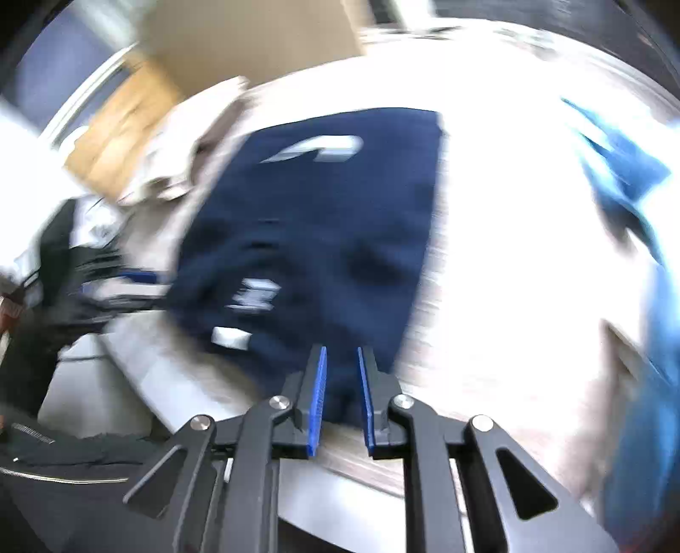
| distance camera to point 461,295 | 18.6 cm |
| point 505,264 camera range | 18.2 cm |
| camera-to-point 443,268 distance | 19.8 cm |
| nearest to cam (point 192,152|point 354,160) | point 354,160 |
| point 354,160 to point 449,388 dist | 19.0 cm |
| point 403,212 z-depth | 16.7 cm |
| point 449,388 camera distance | 16.6 cm |
